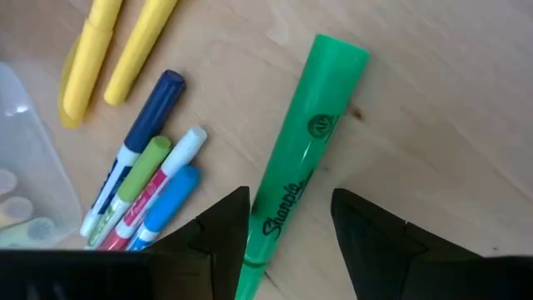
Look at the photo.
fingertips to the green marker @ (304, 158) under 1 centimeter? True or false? False.
